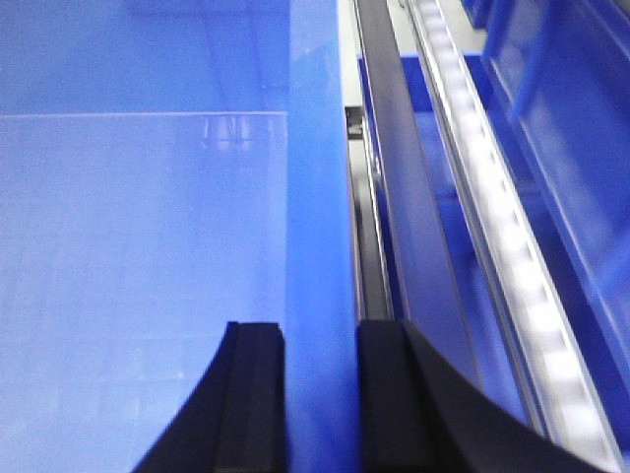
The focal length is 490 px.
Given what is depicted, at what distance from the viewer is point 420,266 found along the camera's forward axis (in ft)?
1.105

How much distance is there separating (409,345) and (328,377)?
23mm

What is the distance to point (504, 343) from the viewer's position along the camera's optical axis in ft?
1.214

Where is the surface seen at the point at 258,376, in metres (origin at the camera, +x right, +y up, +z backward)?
(-0.010, -0.028, -0.089)

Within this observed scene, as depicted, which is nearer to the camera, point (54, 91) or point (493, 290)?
point (54, 91)

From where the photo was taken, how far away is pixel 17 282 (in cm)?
28.2

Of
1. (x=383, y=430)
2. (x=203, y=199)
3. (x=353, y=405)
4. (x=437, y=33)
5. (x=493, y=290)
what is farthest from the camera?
(x=437, y=33)

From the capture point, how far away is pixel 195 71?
30.4cm

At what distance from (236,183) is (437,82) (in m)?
0.320

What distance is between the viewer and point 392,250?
349 millimetres

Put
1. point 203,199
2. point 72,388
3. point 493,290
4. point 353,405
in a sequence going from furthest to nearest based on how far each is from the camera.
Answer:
point 493,290
point 203,199
point 72,388
point 353,405

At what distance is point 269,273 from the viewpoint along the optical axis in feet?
0.936

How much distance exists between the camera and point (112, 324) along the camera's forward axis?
26.6cm

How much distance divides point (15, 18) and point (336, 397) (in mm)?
262

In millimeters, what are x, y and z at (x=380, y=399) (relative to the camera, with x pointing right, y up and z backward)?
(12, -31, -86)

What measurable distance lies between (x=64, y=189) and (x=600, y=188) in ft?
1.202

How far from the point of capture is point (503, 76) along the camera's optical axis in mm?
526

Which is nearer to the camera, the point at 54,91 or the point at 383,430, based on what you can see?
the point at 383,430

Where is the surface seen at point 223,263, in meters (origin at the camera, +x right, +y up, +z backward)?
(-0.052, -0.024, -0.283)

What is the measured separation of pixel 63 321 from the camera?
0.270 m

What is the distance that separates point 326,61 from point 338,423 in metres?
0.143

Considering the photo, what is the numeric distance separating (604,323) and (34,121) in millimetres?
424

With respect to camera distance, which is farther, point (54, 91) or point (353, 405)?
point (54, 91)
